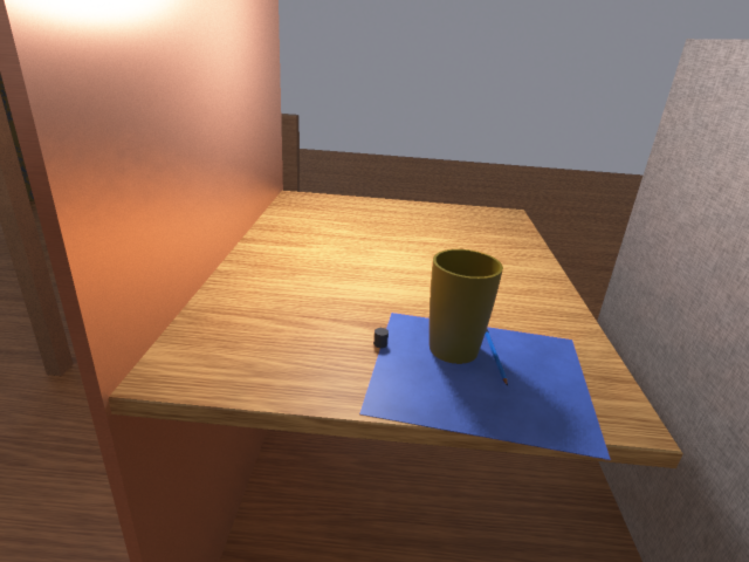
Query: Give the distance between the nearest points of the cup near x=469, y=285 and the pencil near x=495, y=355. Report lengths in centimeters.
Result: 2 cm.
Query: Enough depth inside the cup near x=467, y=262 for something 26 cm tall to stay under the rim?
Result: Nope.
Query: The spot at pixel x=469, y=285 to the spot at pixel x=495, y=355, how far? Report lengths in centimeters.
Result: 15 cm.
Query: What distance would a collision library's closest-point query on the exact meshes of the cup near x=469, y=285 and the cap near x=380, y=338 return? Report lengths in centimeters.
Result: 6 cm.
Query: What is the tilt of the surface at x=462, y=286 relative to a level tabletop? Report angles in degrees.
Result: 89 degrees.
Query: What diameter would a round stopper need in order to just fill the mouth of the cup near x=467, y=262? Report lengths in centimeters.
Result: 9 cm.
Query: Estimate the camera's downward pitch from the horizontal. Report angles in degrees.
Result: 27 degrees.
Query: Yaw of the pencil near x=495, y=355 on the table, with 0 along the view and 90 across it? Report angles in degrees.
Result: 2 degrees.
